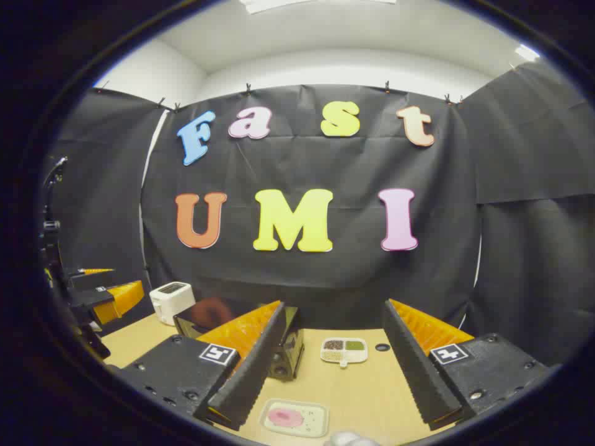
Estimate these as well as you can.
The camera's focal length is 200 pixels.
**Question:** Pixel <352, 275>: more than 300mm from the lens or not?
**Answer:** yes

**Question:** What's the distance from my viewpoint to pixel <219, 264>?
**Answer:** 831mm

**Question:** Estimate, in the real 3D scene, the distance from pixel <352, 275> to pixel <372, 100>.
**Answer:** 1031mm

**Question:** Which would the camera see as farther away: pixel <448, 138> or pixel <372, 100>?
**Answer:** pixel <372, 100>

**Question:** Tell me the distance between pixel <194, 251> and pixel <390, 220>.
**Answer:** 882mm

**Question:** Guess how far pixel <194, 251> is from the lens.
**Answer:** 834mm

